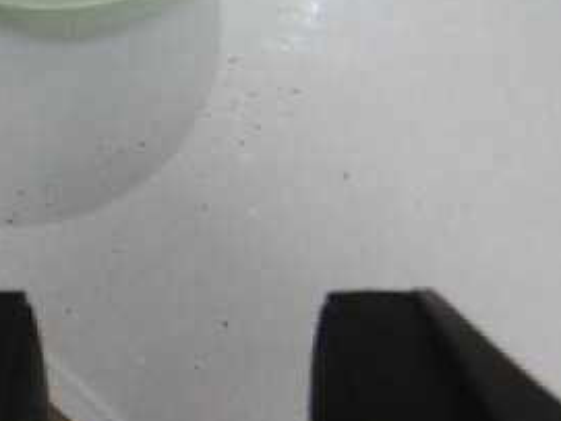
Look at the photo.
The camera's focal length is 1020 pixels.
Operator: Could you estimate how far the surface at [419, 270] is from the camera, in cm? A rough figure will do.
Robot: 33 cm or so.
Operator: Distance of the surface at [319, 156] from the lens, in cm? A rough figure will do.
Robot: The camera is 34 cm from the surface at [319, 156].
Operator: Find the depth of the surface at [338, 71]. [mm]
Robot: The depth is 347 mm.
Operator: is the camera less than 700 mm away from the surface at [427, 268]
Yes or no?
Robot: Yes.
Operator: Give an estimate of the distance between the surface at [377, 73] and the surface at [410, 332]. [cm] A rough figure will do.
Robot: It comes to 25 cm.
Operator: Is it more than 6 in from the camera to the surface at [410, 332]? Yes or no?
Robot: No.
